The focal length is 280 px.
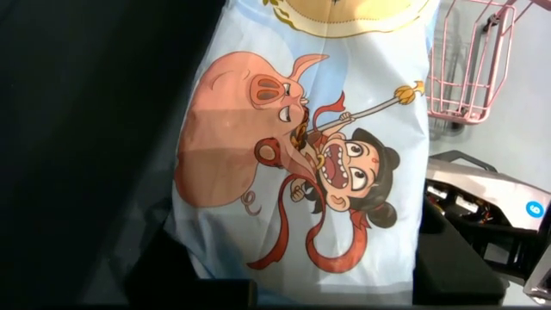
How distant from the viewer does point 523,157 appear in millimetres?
890

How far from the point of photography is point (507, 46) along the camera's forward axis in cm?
85.2

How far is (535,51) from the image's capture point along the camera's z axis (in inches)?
34.76

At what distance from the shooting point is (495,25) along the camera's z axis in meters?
0.87

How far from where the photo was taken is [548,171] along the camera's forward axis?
881 mm

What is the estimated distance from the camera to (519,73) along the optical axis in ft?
2.87

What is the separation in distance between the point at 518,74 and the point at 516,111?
0.12 metres

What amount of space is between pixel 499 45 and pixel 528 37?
0.394ft

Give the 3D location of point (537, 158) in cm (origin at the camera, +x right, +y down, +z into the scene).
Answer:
(84.4, -0.3, 89.5)

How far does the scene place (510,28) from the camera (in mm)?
842

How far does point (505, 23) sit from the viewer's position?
847mm

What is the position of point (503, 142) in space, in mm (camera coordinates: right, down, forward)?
(732, -56, 892)

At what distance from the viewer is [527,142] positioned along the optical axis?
0.89 meters

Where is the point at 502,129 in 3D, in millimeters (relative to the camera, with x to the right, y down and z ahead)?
(720, -96, 880)
